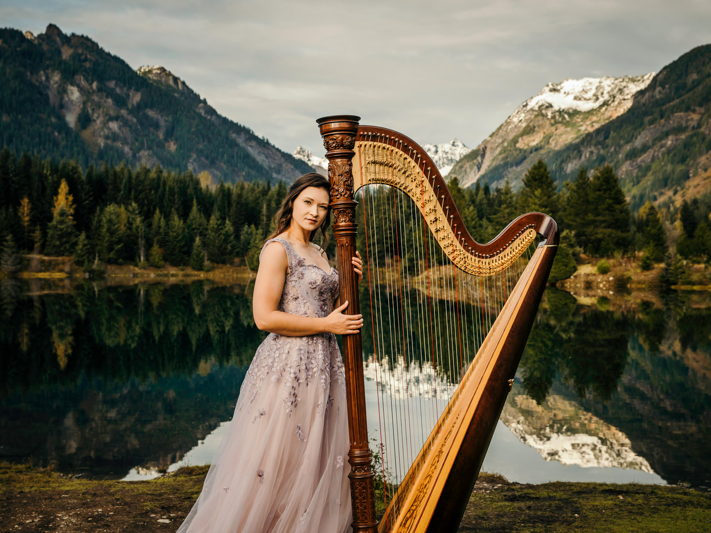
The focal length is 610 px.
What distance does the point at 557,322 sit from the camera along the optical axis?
2047 centimetres

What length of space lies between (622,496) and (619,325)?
1568cm

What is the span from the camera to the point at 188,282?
48.5m

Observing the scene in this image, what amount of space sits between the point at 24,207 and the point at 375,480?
5483 centimetres

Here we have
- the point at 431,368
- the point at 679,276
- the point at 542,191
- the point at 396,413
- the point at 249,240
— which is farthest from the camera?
the point at 249,240

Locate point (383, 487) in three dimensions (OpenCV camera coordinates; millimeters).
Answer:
(141, 1111, 3084)

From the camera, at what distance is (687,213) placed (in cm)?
4931

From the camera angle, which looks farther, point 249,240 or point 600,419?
point 249,240

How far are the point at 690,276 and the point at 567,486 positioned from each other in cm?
3496

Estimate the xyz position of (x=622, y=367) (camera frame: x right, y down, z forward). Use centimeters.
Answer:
(577, 219, 1329)

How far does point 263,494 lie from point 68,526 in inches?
90.0

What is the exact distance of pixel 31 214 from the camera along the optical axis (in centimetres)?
5218

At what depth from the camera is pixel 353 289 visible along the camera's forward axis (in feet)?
8.43

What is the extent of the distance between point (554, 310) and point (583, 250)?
20928mm

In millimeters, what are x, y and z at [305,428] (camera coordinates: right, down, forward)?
(-239, 767, 2904)

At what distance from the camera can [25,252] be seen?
5006 cm

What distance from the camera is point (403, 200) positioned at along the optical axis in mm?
3405

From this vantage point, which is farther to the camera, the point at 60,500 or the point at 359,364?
the point at 60,500

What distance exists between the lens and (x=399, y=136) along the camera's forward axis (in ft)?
9.38

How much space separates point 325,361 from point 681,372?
12.2 m

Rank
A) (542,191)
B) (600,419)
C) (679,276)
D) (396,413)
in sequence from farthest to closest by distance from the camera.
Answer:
1. (542,191)
2. (679,276)
3. (600,419)
4. (396,413)

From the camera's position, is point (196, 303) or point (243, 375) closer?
point (243, 375)

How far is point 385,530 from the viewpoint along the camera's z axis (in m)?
2.89
